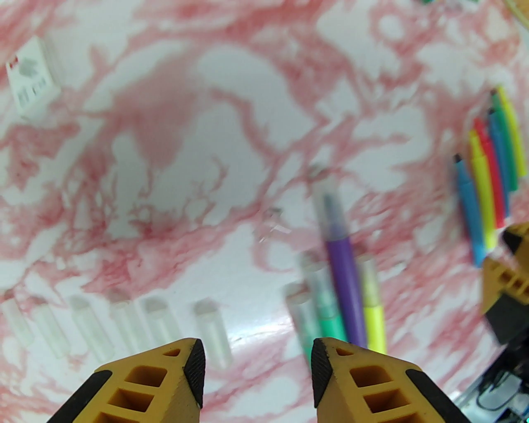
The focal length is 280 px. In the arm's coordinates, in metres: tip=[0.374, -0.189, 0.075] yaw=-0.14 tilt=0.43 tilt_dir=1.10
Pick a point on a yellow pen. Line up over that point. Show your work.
Yellow pen: pixel (480, 165)
Where the gripper would land: (223, 282)
Error right in the image: about 0.223 m
Error up in the image: about 0.084 m
Image right, in the arm's axes = (cos(yaw), sin(yaw)) = (cos(-0.14), sin(-0.14)) = (0.990, -0.140)
Image up, in the arm's axes = (-sin(yaw), cos(yaw)) = (0.140, 0.990)
Move = error right * image right + error up * image up = 0.223 * (0.990, -0.140) + 0.084 * (0.140, 0.990) = (0.233, 0.052) m
New position = tip + move = (0.374, -0.189) + (0.233, 0.052) = (0.607, -0.137) m
Length of the move = sqrt(0.233^2 + 0.052^2) = 0.239 m
Lined up already (within 0.02 m)? 0.239 >= 0.02, so no
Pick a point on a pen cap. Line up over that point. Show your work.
Pen cap: pixel (366, 262)
Where the gripper would land: (223, 282)
Error right in the image: about 0.089 m
Error up in the image: about 0.011 m
Image right, in the arm's axes = (cos(yaw), sin(yaw)) = (cos(-0.14), sin(-0.14)) = (0.990, -0.140)
Image up, in the arm's axes = (-sin(yaw), cos(yaw)) = (0.140, 0.990)
Move = error right * image right + error up * image up = 0.089 * (0.990, -0.140) + 0.011 * (0.140, 0.990) = (0.090, -0.002) m
New position = tip + move = (0.374, -0.189) + (0.090, -0.002) = (0.464, -0.191) m
Length of the move = sqrt(0.090^2 + (-0.002)^2) = 0.090 m
Lined up already (within 0.02 m)? 0.090 >= 0.02, so no
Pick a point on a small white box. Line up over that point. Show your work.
Small white box: pixel (39, 86)
Where the gripper would land: (223, 282)
Error right in the image: about -0.117 m
Error up in the image: about 0.119 m
Image right, in the arm's axes = (cos(yaw), sin(yaw)) = (cos(-0.14), sin(-0.14)) = (0.990, -0.140)
Image up, in the arm's axes = (-sin(yaw), cos(yaw)) = (0.140, 0.990)
Move = error right * image right + error up * image up = -0.117 * (0.990, -0.140) + 0.119 * (0.140, 0.990) = (-0.099, 0.134) m
New position = tip + move = (0.374, -0.189) + (-0.099, 0.134) = (0.275, -0.055) m
Length of the move = sqrt((-0.099)^2 + 0.134^2) = 0.167 m
Lined up already (within 0.02 m)? 0.167 >= 0.02, so no
